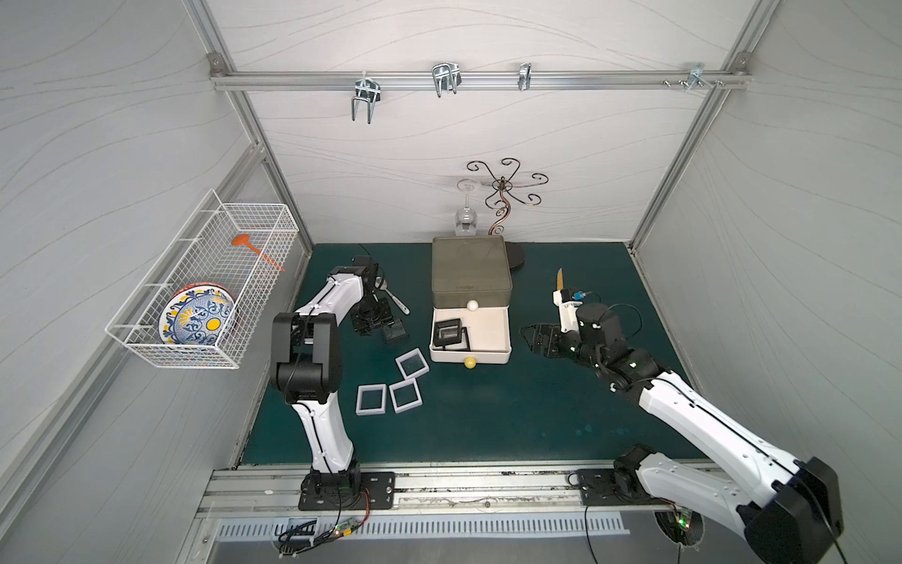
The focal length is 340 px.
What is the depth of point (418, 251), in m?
0.924
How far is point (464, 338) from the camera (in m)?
0.898
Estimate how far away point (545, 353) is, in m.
0.697
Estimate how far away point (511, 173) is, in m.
0.979
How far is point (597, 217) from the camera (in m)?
1.184
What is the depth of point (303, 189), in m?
1.089
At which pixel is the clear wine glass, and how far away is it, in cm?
(466, 222), 98.9 cm
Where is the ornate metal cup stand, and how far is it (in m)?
(503, 186), 0.946 m
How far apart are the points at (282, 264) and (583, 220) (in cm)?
94.6
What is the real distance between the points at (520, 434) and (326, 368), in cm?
52.4
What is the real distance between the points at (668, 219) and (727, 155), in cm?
26.3
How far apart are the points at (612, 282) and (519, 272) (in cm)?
30.8
